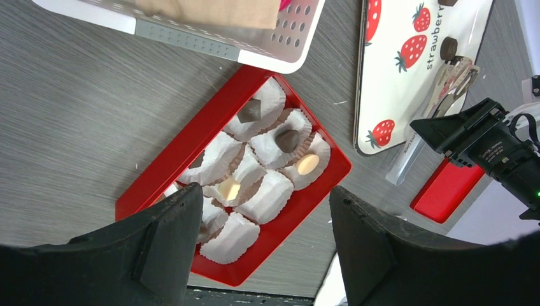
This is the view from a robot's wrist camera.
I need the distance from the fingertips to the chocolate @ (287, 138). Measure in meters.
0.228 m.

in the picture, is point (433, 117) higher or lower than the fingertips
Higher.

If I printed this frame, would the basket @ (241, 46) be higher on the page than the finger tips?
Yes.

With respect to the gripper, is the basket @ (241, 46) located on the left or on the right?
Left.

